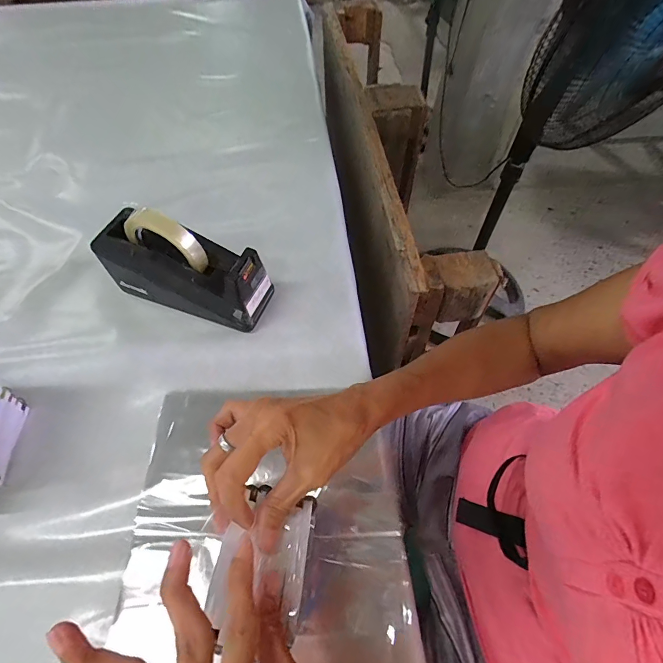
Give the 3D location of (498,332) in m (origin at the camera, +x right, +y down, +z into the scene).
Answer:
(0.161, 0.001, 0.370)

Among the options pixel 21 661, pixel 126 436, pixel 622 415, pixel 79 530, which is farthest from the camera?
pixel 126 436

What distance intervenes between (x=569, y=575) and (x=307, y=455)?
0.19 m

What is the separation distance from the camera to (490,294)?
0.61 metres

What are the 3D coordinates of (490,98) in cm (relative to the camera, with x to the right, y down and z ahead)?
(61.8, -90.6, 149.5)

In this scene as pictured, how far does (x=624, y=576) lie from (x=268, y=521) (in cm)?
20.2

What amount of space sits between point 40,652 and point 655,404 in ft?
1.57

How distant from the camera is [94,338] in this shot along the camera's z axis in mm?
495

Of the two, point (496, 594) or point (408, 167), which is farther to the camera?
point (408, 167)

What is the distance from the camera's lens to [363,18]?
1.16 metres

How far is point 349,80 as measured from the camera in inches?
36.58

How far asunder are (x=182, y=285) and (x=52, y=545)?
288 mm

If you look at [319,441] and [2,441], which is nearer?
[319,441]

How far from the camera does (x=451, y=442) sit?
535 mm

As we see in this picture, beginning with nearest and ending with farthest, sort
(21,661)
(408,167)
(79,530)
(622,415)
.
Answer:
(622,415) < (21,661) < (79,530) < (408,167)

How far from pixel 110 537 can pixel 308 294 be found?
13.68 inches

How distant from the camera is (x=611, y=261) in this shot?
5.757ft

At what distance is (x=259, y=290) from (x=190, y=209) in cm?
23.3

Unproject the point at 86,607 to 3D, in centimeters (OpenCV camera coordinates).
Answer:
(-21.5, 24.2, 33.8)

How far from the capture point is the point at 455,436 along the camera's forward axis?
1.761 ft

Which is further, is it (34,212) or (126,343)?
(34,212)

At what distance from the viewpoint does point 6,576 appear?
1.153ft

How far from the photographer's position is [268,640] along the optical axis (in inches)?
8.32
